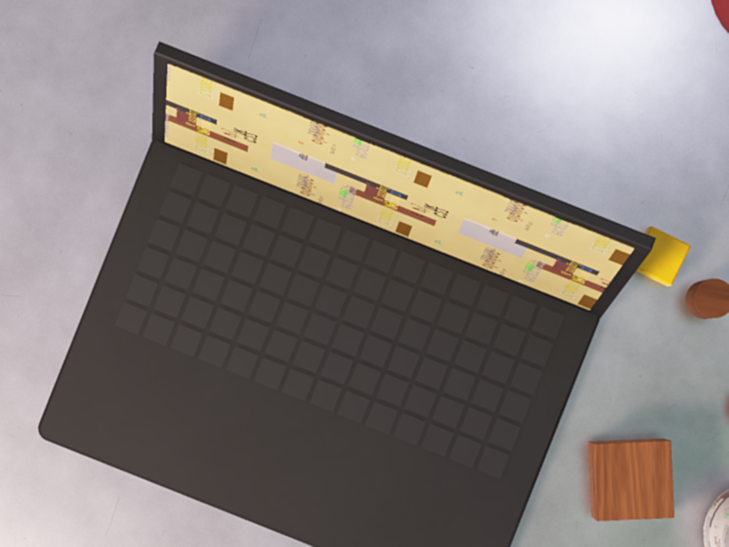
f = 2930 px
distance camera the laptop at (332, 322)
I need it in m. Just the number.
1.9

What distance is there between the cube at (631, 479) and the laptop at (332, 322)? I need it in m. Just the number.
0.2

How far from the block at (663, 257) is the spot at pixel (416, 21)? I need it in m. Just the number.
0.2

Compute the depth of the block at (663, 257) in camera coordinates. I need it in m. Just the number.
1.8

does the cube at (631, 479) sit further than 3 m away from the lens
no

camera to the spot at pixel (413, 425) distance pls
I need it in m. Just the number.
1.9

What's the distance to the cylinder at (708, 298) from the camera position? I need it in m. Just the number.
1.8

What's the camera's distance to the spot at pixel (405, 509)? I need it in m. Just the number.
1.9

